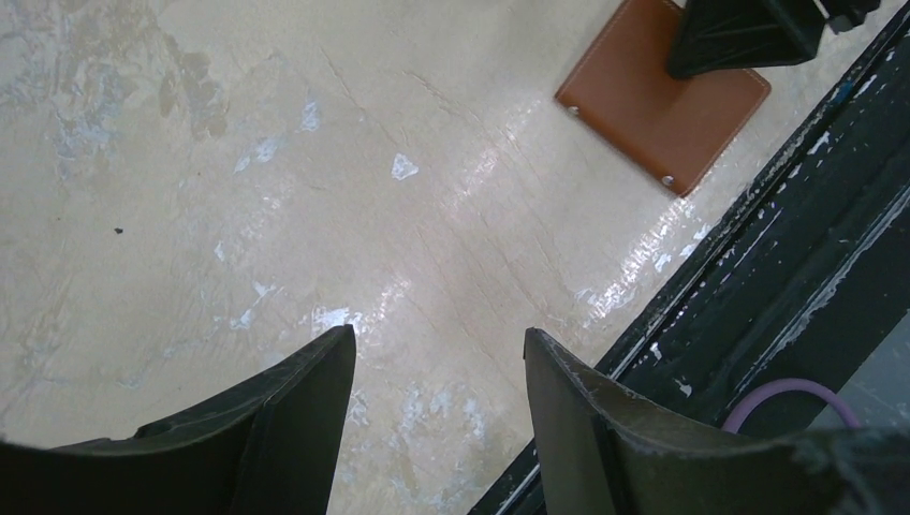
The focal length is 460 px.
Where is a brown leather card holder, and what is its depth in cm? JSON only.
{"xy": [671, 120], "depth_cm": 28.4}
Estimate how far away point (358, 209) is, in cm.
30.1
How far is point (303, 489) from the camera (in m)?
0.097
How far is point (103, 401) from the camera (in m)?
0.308
